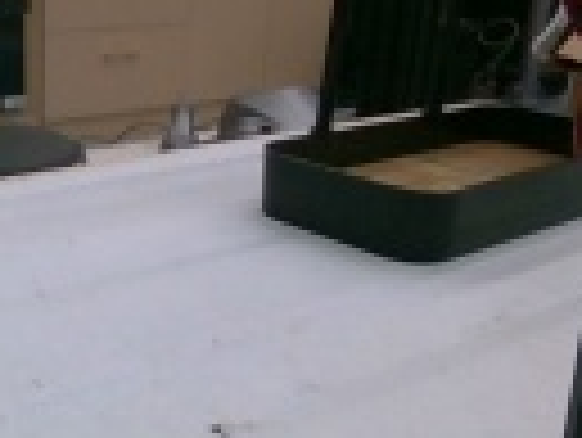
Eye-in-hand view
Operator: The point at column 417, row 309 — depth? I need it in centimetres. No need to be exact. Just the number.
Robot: 40
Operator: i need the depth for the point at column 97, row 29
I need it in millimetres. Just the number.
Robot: 2659
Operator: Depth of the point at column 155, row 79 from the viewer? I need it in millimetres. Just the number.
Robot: 2851
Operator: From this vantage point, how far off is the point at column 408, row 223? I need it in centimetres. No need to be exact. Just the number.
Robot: 42
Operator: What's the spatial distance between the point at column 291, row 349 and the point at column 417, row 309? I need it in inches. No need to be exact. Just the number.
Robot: 3
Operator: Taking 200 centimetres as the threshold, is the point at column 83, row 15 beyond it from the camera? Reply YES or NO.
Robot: YES
